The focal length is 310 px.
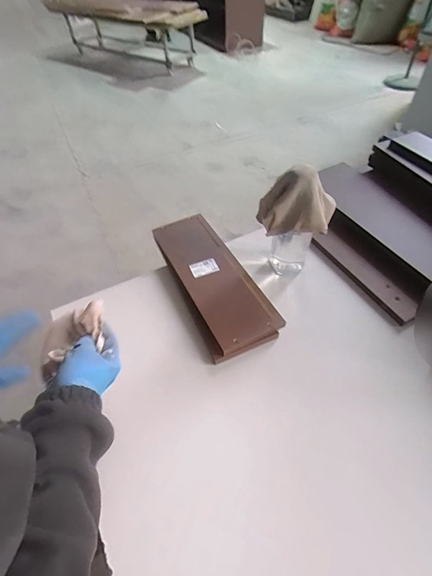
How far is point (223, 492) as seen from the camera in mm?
611

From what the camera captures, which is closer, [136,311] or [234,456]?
[234,456]

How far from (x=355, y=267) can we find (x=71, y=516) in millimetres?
687

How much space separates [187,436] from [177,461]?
51mm

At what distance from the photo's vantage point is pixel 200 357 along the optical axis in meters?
0.618

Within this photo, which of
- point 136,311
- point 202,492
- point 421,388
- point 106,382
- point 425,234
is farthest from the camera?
point 425,234

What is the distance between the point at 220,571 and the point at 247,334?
41.5 centimetres

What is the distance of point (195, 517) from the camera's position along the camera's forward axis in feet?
1.954

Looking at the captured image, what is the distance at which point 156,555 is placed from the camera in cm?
55.8

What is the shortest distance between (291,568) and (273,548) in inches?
1.50

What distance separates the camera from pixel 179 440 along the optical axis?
64.5cm

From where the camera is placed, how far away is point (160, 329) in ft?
2.267

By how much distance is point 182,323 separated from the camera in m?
0.674

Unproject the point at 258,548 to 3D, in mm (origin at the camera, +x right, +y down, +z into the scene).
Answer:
(77, 470, 566)

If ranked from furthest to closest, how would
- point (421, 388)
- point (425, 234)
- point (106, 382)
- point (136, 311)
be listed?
1. point (425, 234)
2. point (136, 311)
3. point (421, 388)
4. point (106, 382)

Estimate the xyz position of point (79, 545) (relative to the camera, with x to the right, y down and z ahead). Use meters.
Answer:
(-0.117, 0.222, 0.271)

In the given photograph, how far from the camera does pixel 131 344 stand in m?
0.697

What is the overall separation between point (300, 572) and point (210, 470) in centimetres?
21.7

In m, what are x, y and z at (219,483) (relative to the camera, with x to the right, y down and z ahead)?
(0.007, 0.384, 0.617)

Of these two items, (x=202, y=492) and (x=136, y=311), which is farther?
(x=136, y=311)

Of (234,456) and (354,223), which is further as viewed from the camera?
(354,223)

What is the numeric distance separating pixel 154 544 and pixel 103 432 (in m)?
0.362

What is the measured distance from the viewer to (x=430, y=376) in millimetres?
551
